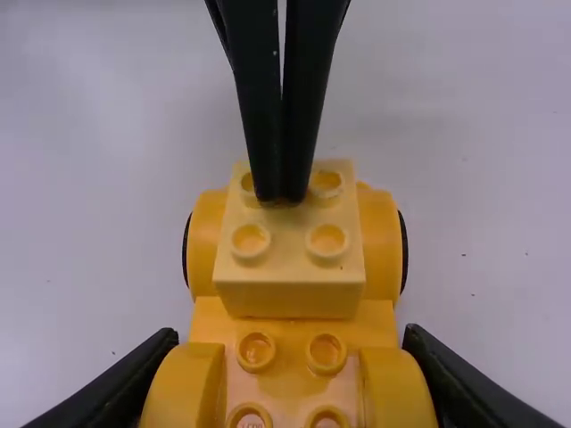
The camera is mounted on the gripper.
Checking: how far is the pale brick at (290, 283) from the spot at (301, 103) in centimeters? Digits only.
3.5
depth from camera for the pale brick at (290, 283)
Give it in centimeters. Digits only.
7.1
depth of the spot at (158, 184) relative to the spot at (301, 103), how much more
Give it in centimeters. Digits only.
8.1
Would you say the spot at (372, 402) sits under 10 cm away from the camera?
Yes.
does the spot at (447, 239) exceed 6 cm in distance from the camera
Yes.
